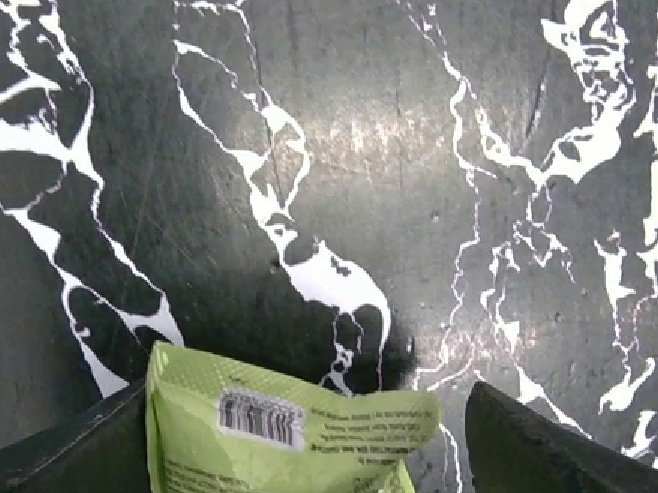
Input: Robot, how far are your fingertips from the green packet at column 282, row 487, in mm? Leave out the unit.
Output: 28
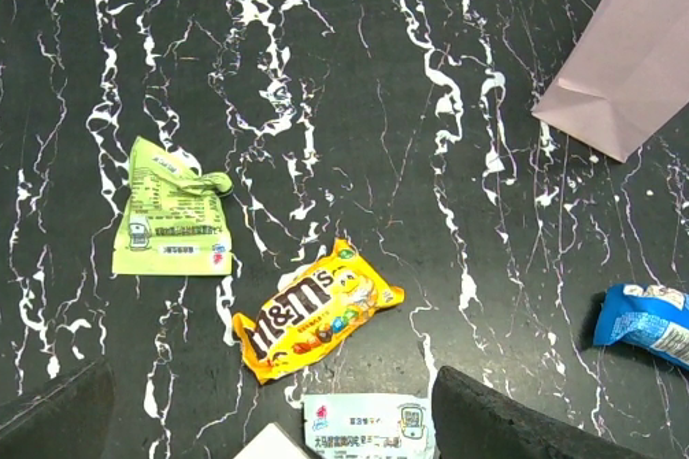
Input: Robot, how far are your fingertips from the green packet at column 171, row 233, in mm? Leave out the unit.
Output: 267
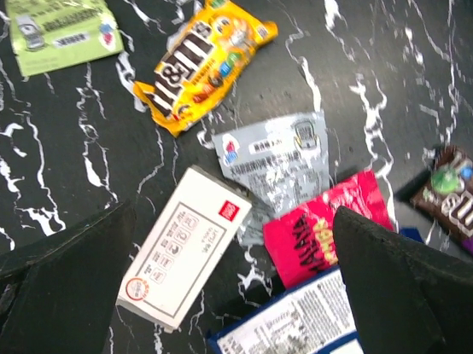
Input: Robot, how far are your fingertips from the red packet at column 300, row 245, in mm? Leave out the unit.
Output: 131
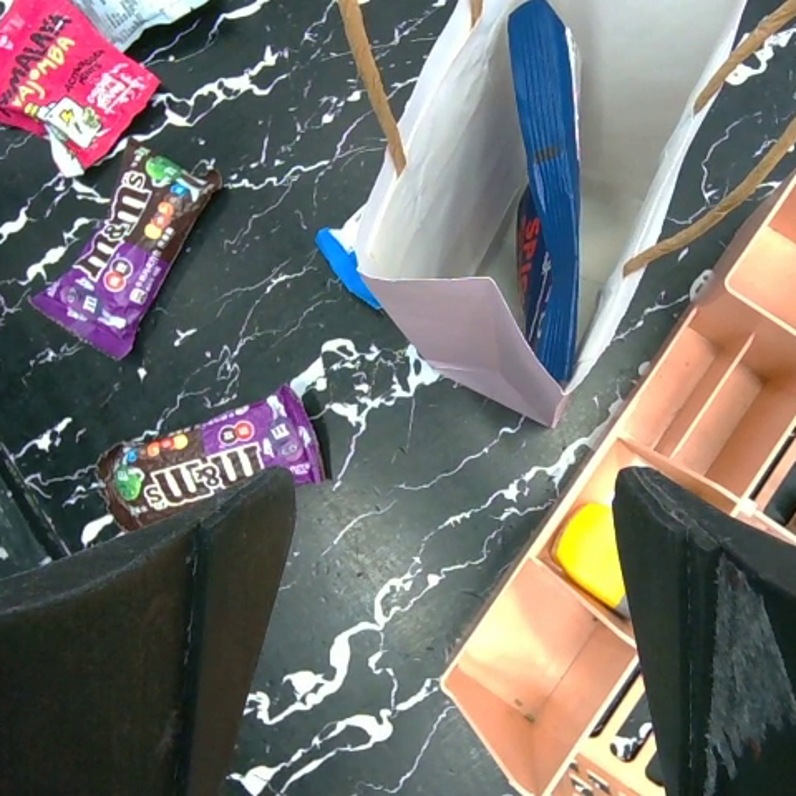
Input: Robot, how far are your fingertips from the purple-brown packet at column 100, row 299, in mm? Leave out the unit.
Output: 333
